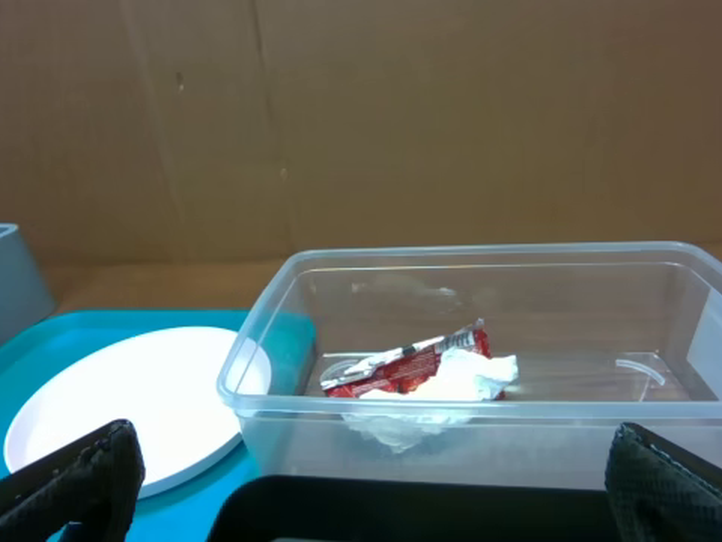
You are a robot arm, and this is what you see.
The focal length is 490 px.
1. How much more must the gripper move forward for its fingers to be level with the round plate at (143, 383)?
26 centimetres
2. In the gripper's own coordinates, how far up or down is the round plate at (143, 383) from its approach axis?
19 centimetres down
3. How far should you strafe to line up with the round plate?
19 centimetres left
